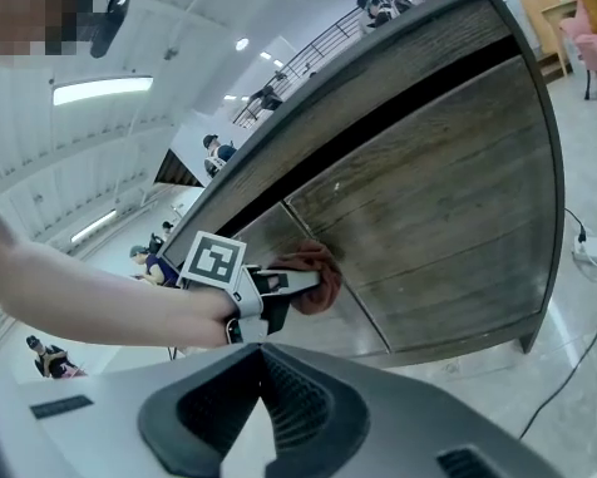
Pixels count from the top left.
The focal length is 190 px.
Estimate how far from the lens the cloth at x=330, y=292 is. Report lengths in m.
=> 0.274 metres.
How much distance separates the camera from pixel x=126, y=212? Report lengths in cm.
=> Maybe 356.2 centimetres.
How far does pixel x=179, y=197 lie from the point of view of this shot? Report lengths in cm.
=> That's 462.5 centimetres.
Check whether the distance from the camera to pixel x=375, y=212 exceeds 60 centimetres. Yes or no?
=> No
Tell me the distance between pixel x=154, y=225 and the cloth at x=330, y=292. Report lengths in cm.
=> My estimate is 534.1 centimetres.
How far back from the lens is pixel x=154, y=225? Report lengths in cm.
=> It's about 405.6 centimetres away.
